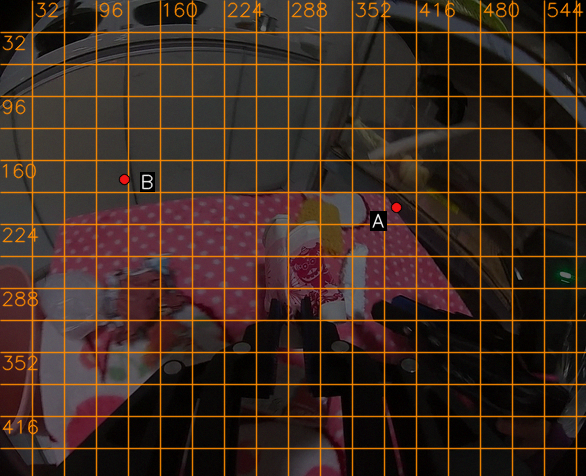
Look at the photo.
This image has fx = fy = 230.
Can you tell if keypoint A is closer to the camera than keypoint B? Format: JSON {"estimate": true}
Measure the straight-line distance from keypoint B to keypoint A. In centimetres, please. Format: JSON {"estimate_cm": 79.7}
